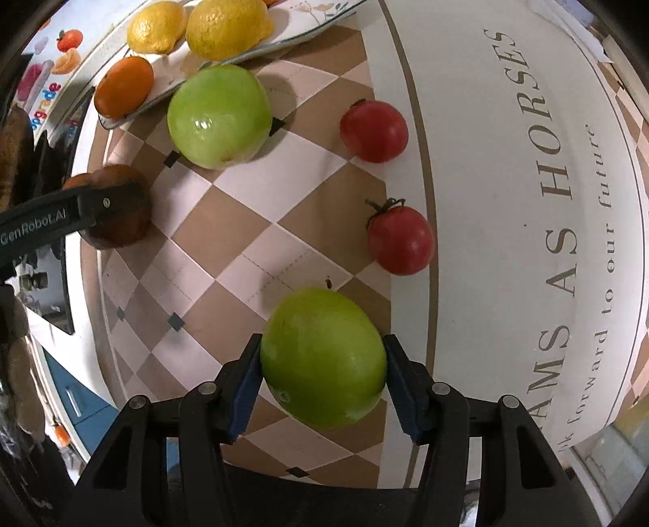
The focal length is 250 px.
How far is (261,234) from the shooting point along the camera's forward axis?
0.135 metres

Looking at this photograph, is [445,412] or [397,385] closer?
[445,412]

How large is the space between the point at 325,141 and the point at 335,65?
0.058 metres

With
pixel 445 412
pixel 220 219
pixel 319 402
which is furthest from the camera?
pixel 220 219

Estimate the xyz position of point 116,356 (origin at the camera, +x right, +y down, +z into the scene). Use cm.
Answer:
(-21.8, 8.6, 18.7)

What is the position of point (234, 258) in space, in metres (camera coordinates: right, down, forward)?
(-0.051, -0.010, 0.140)

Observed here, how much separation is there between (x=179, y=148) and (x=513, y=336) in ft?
0.679

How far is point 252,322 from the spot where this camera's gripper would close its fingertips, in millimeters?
45

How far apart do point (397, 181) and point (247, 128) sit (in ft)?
0.252

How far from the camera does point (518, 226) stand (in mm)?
103

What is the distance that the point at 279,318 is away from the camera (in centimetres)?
9.3

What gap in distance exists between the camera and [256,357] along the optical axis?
9.4 centimetres

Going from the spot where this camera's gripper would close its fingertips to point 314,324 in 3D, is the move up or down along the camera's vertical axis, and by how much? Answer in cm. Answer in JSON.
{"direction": "up", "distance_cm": 2.0}

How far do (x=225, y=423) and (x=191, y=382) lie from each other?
12.9 cm

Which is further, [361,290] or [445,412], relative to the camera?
[361,290]

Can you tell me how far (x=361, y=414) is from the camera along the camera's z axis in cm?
8.5

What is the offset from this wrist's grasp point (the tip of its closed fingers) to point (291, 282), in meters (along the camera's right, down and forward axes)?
(-0.018, -0.033, 0.005)

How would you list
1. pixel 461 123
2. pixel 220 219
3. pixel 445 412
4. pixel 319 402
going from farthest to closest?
pixel 220 219 → pixel 461 123 → pixel 319 402 → pixel 445 412

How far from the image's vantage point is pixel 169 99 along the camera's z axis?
0.142 m

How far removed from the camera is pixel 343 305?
0.309ft

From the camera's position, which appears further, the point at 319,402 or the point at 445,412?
the point at 319,402

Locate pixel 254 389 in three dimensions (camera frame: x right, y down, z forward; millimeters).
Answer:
(-26, 45, 88)

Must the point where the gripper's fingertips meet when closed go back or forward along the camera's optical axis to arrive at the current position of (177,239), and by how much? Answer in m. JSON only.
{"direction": "forward", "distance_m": 0.020}

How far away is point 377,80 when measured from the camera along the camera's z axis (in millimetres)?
111

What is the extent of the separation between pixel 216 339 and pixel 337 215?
0.356 ft

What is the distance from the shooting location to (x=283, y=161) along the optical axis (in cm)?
12.8

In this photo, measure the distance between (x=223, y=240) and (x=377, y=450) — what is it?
167 mm
